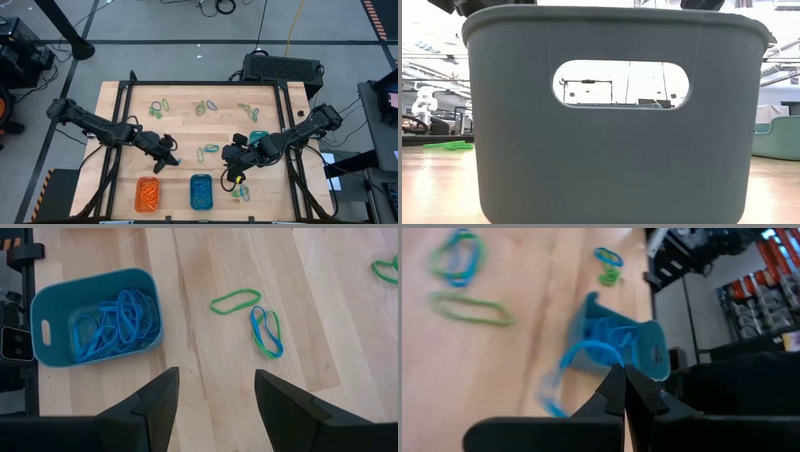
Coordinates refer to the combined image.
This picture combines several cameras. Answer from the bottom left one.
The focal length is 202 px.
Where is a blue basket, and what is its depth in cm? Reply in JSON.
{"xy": [43, 296], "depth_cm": 24.5}
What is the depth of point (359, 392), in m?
0.276
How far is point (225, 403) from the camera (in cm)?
27.6
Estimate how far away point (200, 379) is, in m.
0.282
